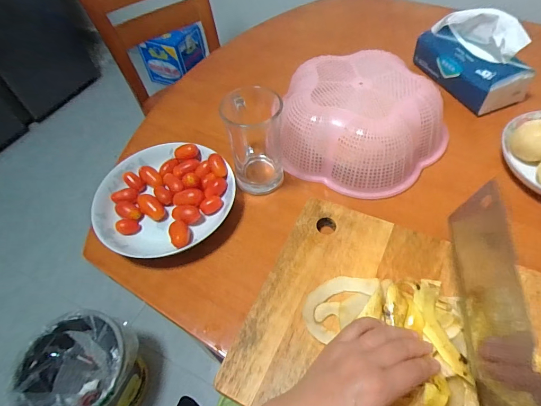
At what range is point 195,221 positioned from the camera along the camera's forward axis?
1.466 ft

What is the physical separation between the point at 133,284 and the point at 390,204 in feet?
1.161

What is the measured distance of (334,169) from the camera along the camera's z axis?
1.550 ft

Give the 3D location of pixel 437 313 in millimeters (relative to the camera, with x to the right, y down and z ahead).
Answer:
(167, 111, 341)

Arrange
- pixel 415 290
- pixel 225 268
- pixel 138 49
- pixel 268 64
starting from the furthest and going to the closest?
pixel 138 49, pixel 268 64, pixel 225 268, pixel 415 290

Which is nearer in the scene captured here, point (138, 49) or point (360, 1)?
point (360, 1)

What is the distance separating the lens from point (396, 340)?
295 millimetres

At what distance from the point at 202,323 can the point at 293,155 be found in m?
0.258

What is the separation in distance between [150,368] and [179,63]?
4.443ft

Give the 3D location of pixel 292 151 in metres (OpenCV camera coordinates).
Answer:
(0.031, -0.074, 0.492)

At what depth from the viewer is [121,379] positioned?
0.805 meters

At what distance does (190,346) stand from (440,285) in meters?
0.927

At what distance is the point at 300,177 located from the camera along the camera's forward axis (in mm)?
505

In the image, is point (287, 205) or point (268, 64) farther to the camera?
point (268, 64)

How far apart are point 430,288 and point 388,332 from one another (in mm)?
96

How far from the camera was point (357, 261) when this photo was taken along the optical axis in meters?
0.396

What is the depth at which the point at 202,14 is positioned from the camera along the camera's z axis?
113.2cm

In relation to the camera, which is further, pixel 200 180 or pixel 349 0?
pixel 349 0

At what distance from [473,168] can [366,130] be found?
178 millimetres

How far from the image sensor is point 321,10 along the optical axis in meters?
0.791

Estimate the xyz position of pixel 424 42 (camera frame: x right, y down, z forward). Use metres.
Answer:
(0.270, -0.282, 0.596)

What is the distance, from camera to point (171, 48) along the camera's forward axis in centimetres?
162.1

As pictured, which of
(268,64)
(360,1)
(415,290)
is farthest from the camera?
(360,1)
